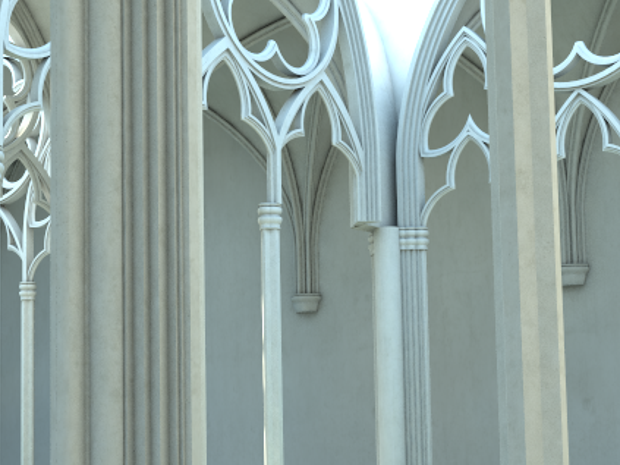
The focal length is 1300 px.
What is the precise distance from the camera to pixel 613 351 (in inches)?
672

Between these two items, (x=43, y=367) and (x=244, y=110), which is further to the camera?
(x=43, y=367)

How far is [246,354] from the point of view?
21102mm

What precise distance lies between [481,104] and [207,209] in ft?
17.9

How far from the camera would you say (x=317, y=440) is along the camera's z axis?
1999 centimetres

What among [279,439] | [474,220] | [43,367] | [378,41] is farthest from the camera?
[43,367]

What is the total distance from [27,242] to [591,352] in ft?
26.0

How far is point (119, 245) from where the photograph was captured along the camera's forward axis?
4554 mm

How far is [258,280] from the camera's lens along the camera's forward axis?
69.3ft

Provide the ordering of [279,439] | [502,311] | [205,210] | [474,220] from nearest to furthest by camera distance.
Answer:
[502,311] → [279,439] → [474,220] → [205,210]

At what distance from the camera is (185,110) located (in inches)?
183

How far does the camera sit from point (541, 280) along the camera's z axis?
3.65 meters

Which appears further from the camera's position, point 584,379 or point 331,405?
point 331,405

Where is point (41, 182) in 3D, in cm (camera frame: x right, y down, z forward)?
(-337, -62, 1656)

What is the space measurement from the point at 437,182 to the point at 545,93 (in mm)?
15456

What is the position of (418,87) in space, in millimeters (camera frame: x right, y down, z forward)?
(1195, -1588, 14355)

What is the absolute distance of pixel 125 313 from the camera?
4521 millimetres

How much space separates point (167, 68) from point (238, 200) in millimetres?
16944

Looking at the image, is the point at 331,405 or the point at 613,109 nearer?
the point at 613,109

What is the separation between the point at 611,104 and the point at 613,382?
3.73 m

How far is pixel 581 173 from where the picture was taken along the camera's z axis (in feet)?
57.8

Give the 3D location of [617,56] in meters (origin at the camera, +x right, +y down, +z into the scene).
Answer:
(3.06, -1.75, 12.94)

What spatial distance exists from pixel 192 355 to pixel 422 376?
963cm
